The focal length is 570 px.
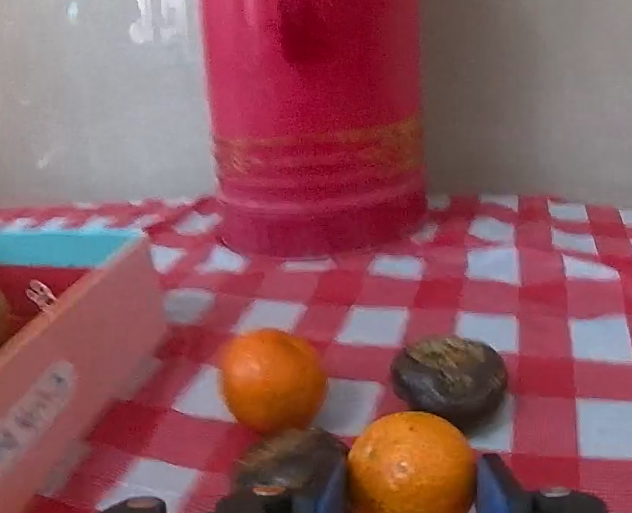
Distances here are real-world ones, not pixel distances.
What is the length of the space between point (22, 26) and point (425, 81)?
0.446 meters

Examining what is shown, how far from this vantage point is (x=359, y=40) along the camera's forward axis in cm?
32.5

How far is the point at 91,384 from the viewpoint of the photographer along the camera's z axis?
238mm

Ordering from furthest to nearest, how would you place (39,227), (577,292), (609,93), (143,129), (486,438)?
1. (143,129)
2. (39,227)
3. (609,93)
4. (577,292)
5. (486,438)

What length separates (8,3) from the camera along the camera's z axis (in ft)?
1.797

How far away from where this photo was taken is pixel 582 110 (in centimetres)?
42.4

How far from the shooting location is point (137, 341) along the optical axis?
273 millimetres

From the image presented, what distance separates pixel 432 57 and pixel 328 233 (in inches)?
7.46

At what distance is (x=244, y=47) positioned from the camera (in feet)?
1.088

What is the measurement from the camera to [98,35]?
1.742ft

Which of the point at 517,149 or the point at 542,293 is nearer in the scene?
the point at 542,293

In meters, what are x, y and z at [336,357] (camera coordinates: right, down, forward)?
(0.009, 0.047, 0.269)

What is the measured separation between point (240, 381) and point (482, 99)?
0.336m

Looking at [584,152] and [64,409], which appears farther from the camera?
[584,152]

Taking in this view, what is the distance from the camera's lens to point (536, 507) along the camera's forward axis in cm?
8.8

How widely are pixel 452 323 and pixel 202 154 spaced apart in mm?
344

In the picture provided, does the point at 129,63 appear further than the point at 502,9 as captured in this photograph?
Yes

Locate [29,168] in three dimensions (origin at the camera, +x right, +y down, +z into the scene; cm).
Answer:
(-34.1, -11.1, 62.2)

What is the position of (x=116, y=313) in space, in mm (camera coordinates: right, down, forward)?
(-93, 24, 256)

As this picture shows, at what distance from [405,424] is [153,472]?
0.122 metres

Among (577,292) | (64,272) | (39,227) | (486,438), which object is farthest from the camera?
(39,227)

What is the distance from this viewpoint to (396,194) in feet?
1.221

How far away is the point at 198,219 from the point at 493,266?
0.242 metres
